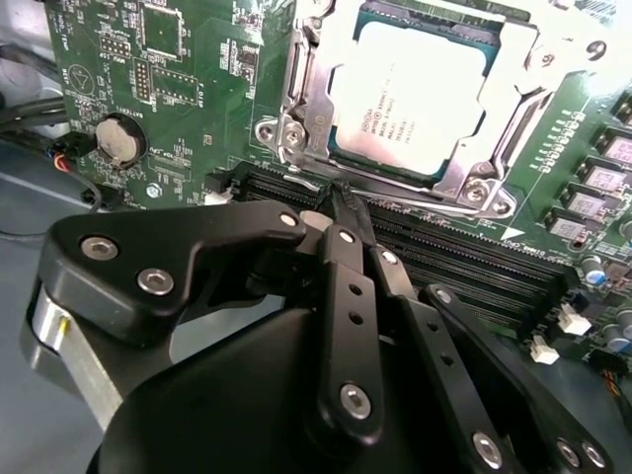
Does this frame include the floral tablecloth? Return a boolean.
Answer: false
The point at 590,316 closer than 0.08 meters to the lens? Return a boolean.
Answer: false
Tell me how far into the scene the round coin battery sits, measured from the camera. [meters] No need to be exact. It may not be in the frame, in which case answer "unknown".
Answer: About 0.17 meters.
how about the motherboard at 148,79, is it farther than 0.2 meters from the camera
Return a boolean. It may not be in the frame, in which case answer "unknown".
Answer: false
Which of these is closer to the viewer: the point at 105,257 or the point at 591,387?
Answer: That's the point at 105,257.
